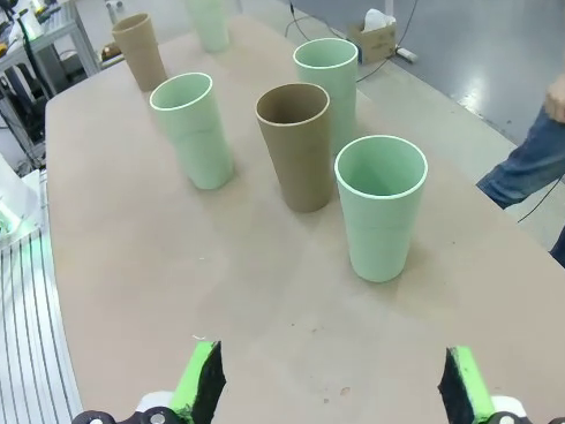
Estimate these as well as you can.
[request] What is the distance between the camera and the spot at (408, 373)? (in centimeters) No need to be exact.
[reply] About 40 centimeters.
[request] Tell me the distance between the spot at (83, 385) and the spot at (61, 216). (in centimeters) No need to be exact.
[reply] About 32 centimeters.
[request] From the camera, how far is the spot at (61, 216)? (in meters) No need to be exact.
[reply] About 0.65 meters.
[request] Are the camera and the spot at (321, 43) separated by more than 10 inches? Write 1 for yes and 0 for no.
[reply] 1
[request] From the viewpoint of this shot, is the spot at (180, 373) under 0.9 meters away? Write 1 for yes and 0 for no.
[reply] 1
